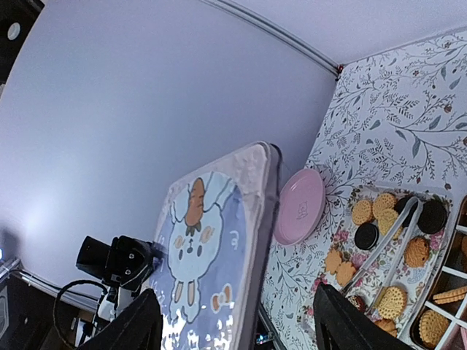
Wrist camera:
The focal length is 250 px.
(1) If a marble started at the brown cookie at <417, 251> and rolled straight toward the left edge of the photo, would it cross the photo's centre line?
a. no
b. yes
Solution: b
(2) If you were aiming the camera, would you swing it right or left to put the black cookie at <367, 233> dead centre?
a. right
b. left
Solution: a
